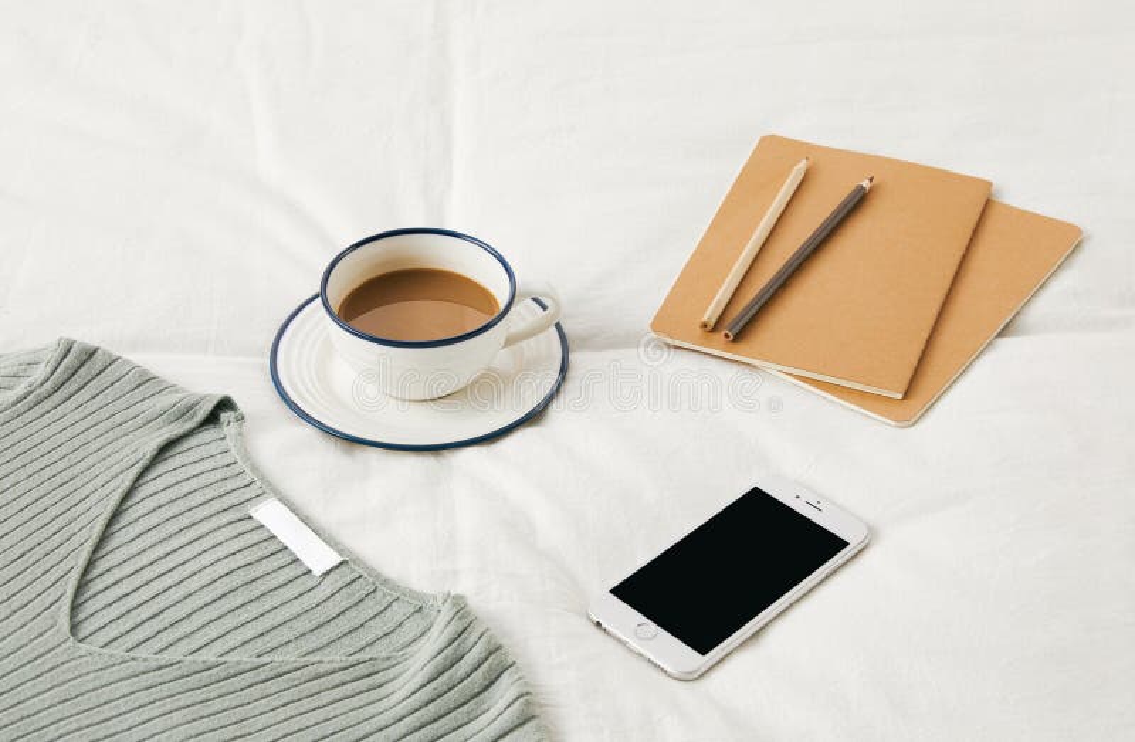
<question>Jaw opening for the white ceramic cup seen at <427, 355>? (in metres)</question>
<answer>0.084m</answer>
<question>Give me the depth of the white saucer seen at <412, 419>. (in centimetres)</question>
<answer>88.9cm</answer>
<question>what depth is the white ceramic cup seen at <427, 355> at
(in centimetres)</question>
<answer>86.3cm</answer>
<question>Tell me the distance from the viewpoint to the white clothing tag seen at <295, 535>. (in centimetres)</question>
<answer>82.5cm</answer>
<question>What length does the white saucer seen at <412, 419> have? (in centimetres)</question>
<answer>14.3cm</answer>
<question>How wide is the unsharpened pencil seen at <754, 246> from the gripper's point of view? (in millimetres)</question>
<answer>7mm</answer>
